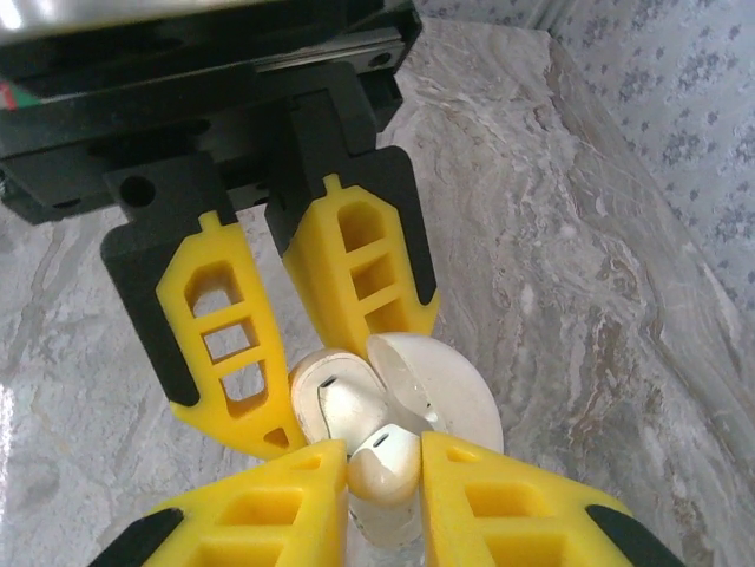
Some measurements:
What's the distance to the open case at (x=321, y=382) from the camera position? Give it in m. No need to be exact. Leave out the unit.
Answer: 0.10
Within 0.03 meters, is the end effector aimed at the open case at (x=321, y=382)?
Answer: Yes.
